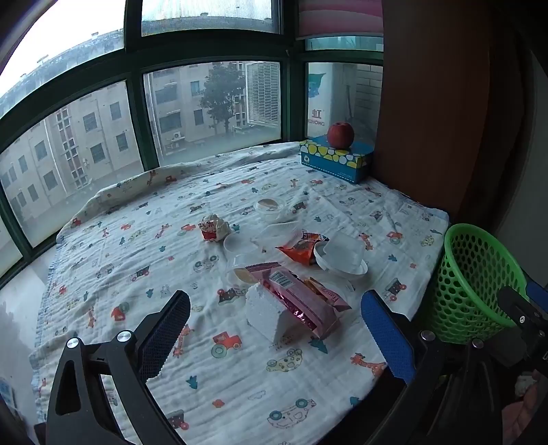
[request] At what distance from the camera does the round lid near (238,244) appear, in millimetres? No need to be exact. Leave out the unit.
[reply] 402
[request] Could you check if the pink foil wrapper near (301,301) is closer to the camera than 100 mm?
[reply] No
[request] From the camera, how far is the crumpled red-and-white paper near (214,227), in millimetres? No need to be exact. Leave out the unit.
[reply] 386
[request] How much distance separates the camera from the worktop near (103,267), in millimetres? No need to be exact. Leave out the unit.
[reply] 352
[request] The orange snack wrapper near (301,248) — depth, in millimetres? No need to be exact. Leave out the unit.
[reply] 345
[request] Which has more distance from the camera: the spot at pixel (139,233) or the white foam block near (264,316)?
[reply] spot at pixel (139,233)
